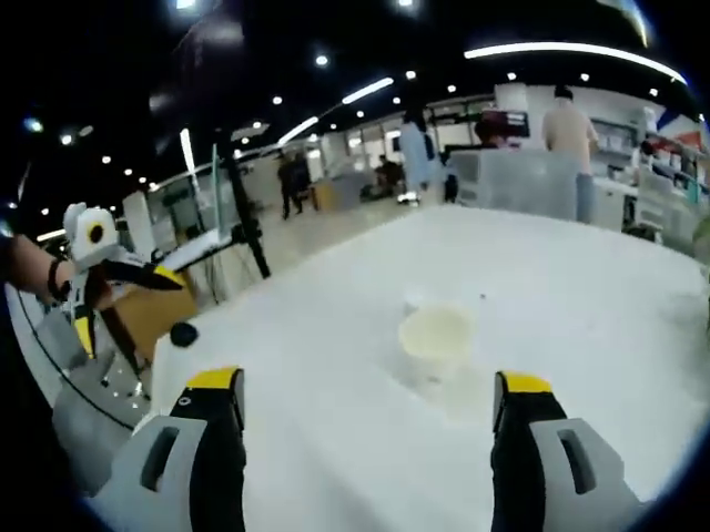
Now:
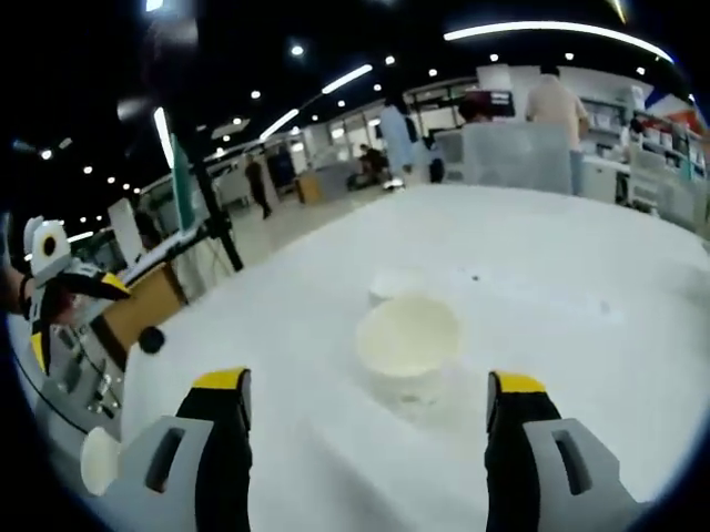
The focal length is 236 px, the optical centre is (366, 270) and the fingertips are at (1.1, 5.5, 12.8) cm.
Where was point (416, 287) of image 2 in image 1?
[434, 300]
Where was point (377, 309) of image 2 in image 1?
[410, 318]
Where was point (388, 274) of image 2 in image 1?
[408, 288]
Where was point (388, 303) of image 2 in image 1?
[416, 313]
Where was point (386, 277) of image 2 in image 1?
[407, 291]
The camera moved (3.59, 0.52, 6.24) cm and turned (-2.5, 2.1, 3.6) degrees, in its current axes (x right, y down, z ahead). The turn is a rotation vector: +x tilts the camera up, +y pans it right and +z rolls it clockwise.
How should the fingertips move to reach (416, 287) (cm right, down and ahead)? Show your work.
In image 1: (434, 300)
Lens distortion: too large to triangulate
Estimated depth: about 19.3 cm
Right of the camera = (x - centre x) * depth / focal length = (416 - 366) * 19.3 / 236 = 4.1 cm
Down from the camera = (y - centre y) * depth / focal length = (287 - 270) * 19.3 / 236 = 1.4 cm
From the fingertips = (right, down, depth) - fingertips = (4.1, 1.4, 19.3) - (1.1, 5.5, 12.8) = (3.0, -4.1, 6.5) cm
Would the fingertips close on that exact spot? no
